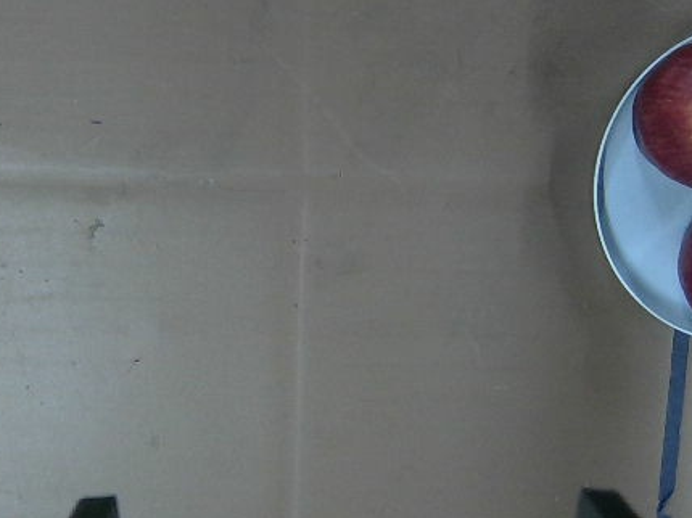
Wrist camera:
the surface at (679, 425) camera distance: 0.474 m
point-to-point distance the surface at (549, 53)–the surface at (679, 425): 0.241 m
the surface at (549, 53) depth estimate: 0.432 m
the surface at (340, 415) distance to camera: 0.453 m
Euclidean the surface at (338, 388)–the surface at (63, 119): 0.225 m
